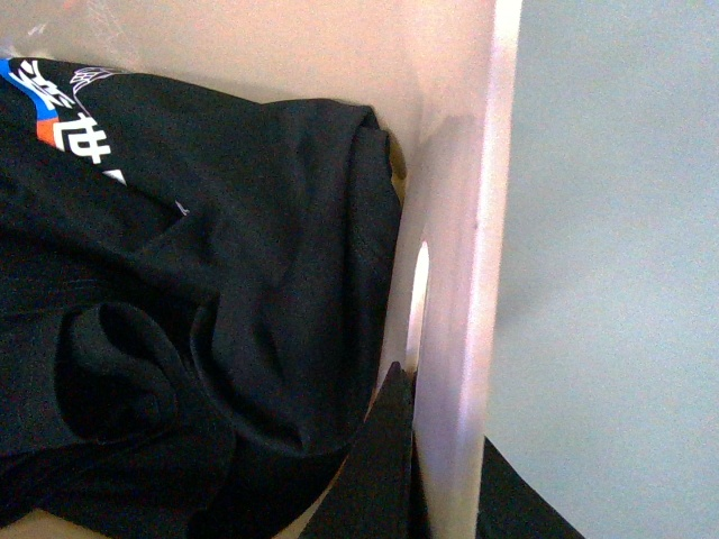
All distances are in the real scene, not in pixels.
- What's the spatial distance between the point at (x=238, y=502) and the point at (x=139, y=305)?
- Roughly 113 millimetres in a straight line.
- Distance from camera to the point at (x=192, y=391): does it exceed 400 millimetres?
- No
- How far does the point at (x=263, y=275) lie from the point of view of this shot?
- 204 millimetres or so.
- Tell me how far into the scene the point at (x=57, y=284) sits, measured from the camera.
- The depth is 224 millimetres.
- Next, the distance between the point at (x=161, y=207) and the point at (x=263, y=275).
- ~77 millimetres
- Kindly provide the distance between the point at (x=217, y=81) and the point at (x=192, y=391).
- Looks like 157 millimetres.
- Less than 320 millimetres from the camera: is that where the point at (x=217, y=81) is?
- Yes
- What's the camera depth reading for the point at (x=139, y=305)?
- 234 millimetres or so.
